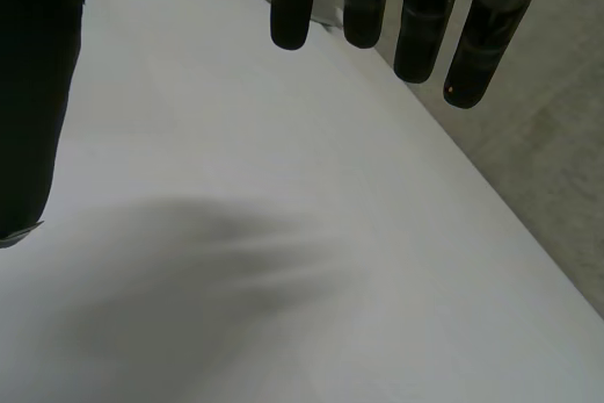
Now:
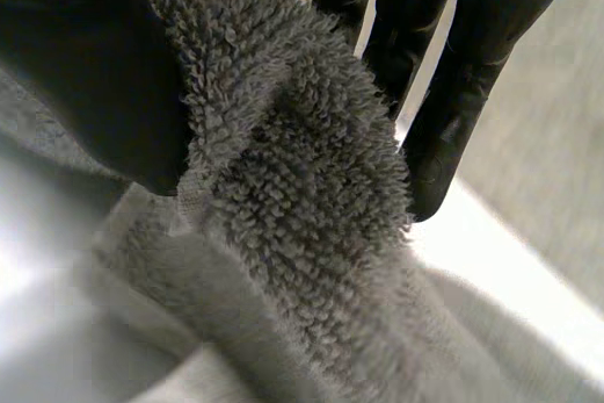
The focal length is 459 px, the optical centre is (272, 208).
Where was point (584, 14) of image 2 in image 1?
out of view
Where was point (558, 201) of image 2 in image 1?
out of view
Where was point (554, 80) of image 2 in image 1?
out of view
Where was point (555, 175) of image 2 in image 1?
out of view
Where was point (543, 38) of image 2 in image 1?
out of view
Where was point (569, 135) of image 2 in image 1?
out of view
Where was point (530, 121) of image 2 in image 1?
out of view
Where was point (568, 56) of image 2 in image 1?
out of view
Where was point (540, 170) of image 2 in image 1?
out of view
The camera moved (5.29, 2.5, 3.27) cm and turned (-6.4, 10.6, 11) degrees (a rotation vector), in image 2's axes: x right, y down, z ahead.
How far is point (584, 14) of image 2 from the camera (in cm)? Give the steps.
Match in image 1: out of view, so can't triangulate
Estimated depth ≈ 52.4 cm
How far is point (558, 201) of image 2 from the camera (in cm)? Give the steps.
Match in image 1: out of view, so can't triangulate
Estimated depth ≈ 58.3 cm
